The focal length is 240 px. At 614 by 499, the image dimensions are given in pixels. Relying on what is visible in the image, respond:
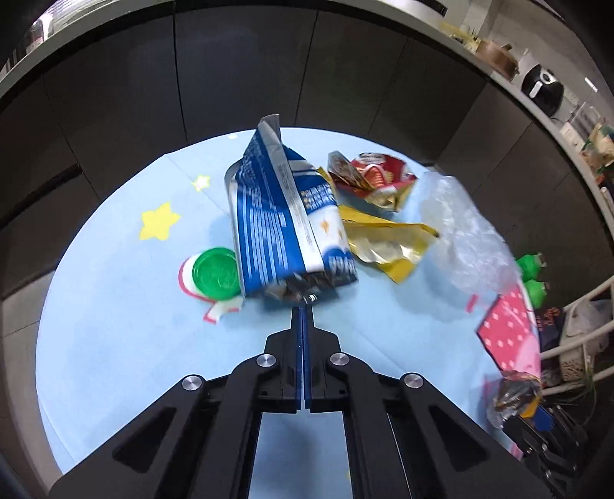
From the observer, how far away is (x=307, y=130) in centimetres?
25.7

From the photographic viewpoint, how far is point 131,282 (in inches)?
5.71

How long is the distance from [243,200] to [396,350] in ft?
0.491

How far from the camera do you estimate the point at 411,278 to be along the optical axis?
184 mm

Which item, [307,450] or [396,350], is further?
[396,350]

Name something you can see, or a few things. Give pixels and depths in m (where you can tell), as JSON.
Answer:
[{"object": "clear plastic bag", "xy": [468, 238]}, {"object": "flat yellow wrapper", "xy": [384, 246], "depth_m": 0.174}, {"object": "crumpled red wrapper", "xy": [374, 179], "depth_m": 0.183}]

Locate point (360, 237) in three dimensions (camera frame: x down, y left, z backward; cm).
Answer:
(-1.5, -4.4, -17.4)

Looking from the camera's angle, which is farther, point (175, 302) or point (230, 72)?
point (230, 72)

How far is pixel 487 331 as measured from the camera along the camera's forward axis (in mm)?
172

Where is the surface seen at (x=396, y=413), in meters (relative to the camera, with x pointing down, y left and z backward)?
(0.052, -0.032, -0.062)

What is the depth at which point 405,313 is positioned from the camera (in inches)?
6.68

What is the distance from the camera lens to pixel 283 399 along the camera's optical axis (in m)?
0.065

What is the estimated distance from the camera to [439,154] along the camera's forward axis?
1176mm

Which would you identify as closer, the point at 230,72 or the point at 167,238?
the point at 167,238

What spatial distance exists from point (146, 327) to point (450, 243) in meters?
0.221

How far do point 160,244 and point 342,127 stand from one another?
79.5 centimetres

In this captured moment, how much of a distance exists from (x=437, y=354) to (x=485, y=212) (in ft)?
4.383

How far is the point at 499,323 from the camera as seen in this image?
0.584 feet
